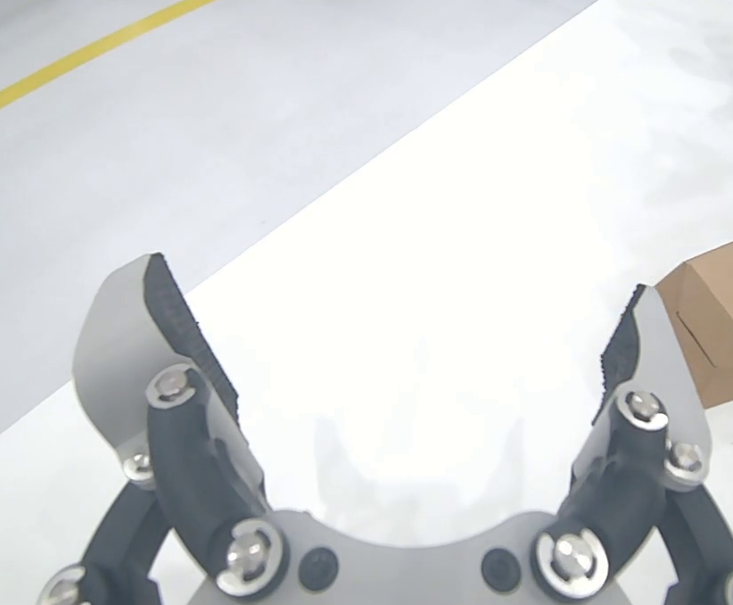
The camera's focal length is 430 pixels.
What is the depth value of the surface at (150, 145)? Roughly is fine. Don't use digits.

One hundred twenty-six centimetres.

what is distance of the surface at (331, 61) to the camera
Roughly is fine. Don't use digits.

One hundred thirty-nine centimetres.

Which is farther away in this picture, the surface at (682, 275) or the surface at (406, 119)?

The surface at (406, 119).

Distance of the surface at (432, 336) from camera < 20 centimetres?

No.

The surface at (331, 61) is how far from the surface at (498, 165)? Roughly is fine. Don't use digits.

One hundred twenty-six centimetres.

I need the actual distance from the surface at (682, 275) to the surface at (672, 464), not the on-screen one. Roughly is fine. Don't use digits.

Twenty-one centimetres.

